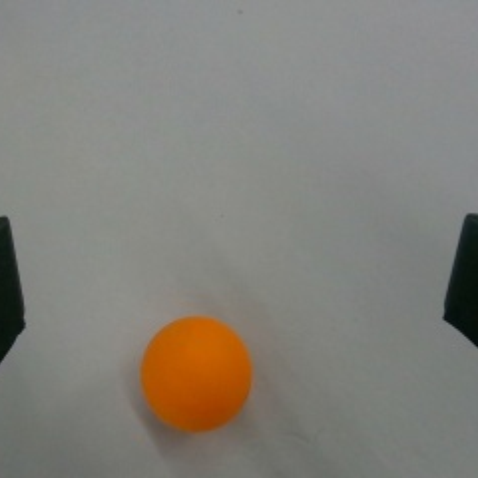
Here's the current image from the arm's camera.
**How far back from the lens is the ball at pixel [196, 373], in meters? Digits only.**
0.145

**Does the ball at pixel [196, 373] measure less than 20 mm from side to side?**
No

